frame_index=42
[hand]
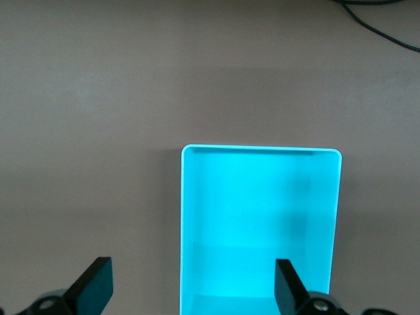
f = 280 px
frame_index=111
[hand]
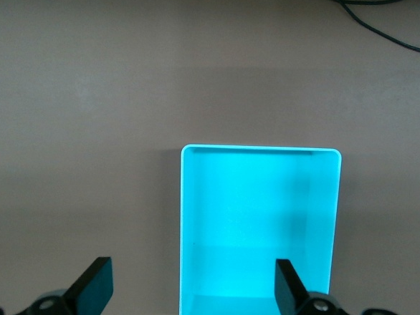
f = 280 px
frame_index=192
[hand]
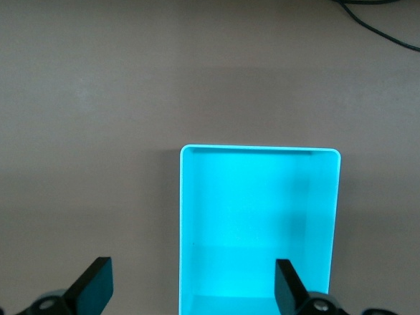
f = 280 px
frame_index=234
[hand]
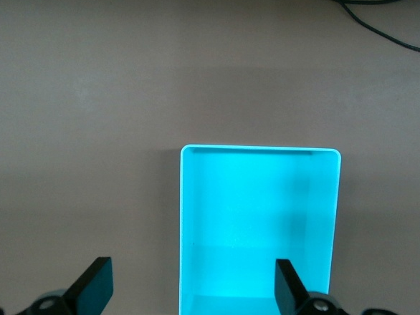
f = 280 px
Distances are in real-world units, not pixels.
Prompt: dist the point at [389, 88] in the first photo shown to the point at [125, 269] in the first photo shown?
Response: around 61 centimeters

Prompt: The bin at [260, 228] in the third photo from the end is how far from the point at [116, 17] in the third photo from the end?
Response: around 47 centimeters

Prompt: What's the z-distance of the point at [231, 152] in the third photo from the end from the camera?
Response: around 51 centimeters

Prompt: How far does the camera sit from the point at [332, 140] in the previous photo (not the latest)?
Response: around 51 centimeters

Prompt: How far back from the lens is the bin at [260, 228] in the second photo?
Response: around 53 centimeters

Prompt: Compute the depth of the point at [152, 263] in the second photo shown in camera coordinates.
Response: around 54 centimeters

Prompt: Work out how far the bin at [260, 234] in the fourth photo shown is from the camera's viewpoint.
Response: around 53 centimeters

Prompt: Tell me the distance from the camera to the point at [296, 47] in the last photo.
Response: around 49 centimeters

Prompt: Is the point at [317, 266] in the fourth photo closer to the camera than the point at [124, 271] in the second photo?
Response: yes

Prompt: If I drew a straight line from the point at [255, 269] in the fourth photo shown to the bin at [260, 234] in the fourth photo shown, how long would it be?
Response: around 7 centimeters

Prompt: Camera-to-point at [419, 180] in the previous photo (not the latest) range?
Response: around 51 centimeters

